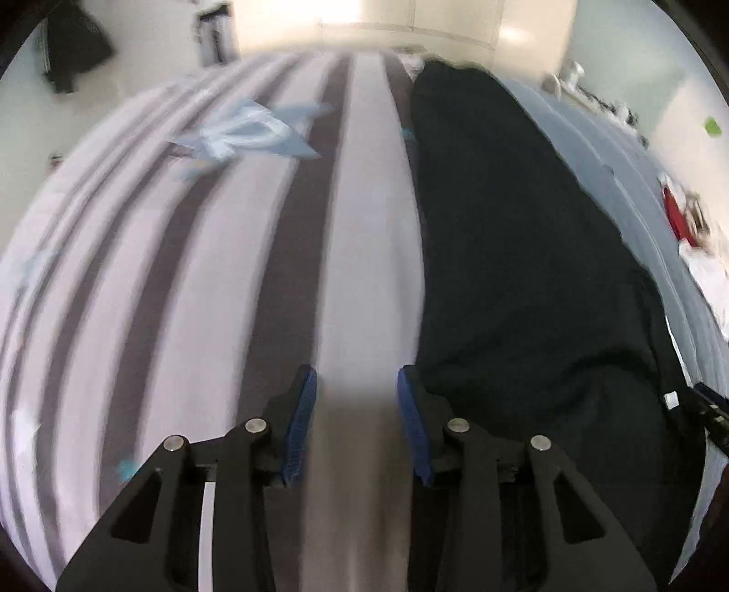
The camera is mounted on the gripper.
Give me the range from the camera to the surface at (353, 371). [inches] 5.7 inches from the camera.
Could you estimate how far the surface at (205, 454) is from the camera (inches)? Close to 2.6 inches.
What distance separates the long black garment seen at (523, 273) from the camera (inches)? Its depth is about 6.1 inches.
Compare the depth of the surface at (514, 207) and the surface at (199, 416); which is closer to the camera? The surface at (199, 416) is closer.
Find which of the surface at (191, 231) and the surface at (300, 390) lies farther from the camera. The surface at (191, 231) is further.
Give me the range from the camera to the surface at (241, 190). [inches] Depth: 8.1 inches.
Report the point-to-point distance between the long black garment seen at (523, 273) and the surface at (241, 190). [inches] It comes to 8.5 inches.
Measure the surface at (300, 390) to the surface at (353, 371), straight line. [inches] 2.0 inches or so.
